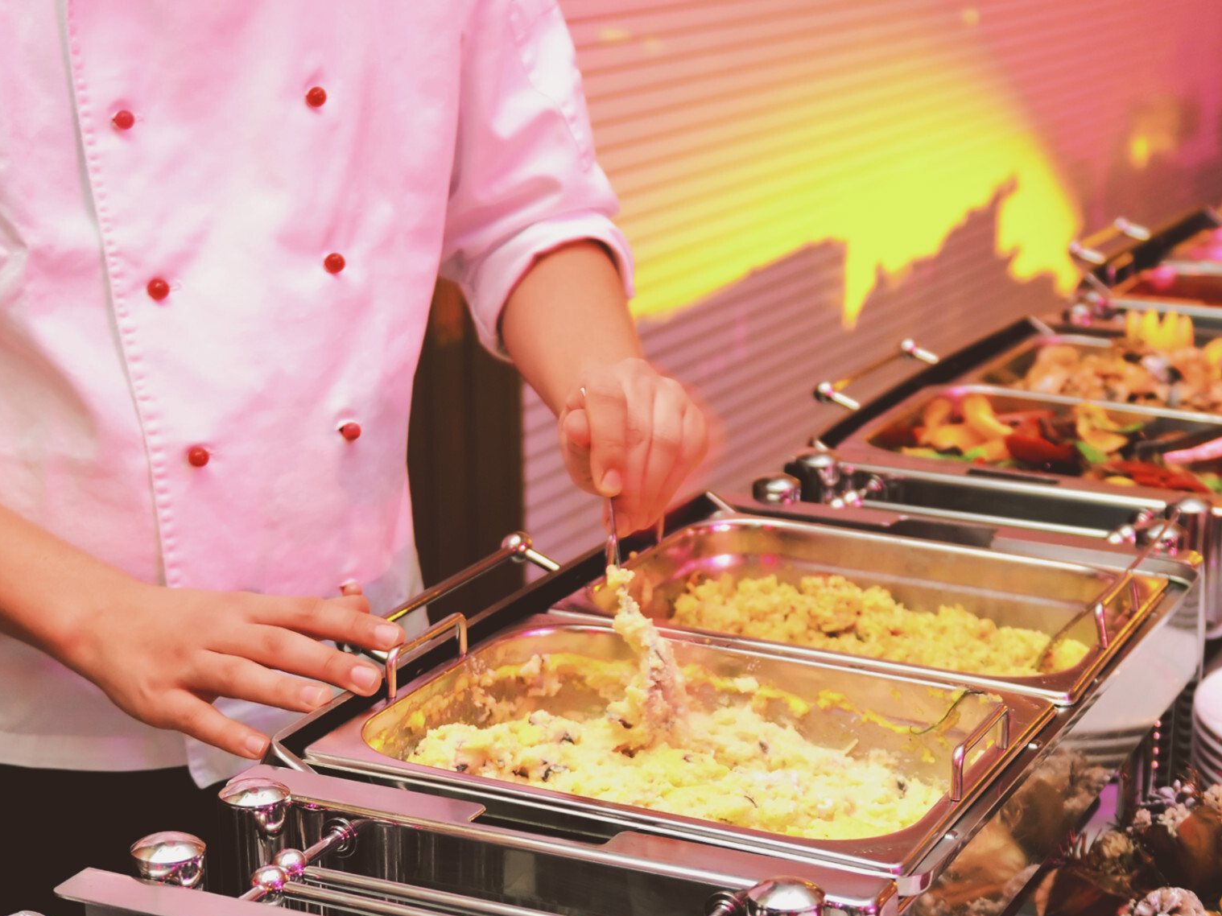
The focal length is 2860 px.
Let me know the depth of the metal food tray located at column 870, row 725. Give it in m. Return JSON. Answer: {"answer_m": 1.48}
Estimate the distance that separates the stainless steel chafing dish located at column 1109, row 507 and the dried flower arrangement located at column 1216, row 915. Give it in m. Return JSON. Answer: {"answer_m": 0.42}
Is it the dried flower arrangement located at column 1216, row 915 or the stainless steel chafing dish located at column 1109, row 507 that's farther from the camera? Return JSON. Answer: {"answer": "stainless steel chafing dish"}
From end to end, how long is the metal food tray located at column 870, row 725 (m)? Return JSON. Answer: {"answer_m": 0.36}
